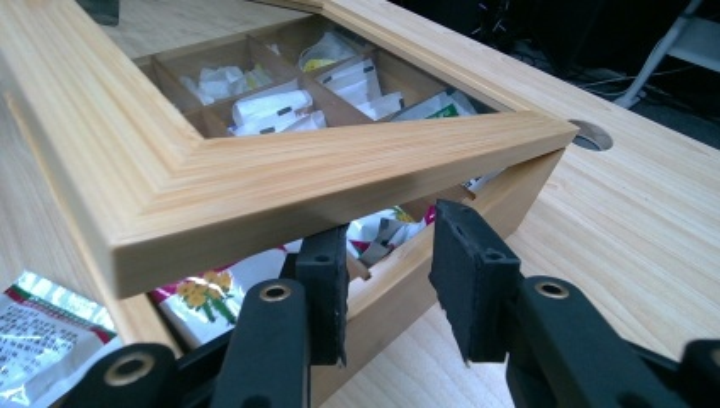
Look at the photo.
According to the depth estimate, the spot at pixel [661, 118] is 163.1 cm from the camera.
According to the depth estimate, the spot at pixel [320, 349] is 7.6 cm from the camera.
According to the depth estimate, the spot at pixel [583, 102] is 39.8 cm from the camera.
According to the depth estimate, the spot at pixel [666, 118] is 163.4 cm from the camera.
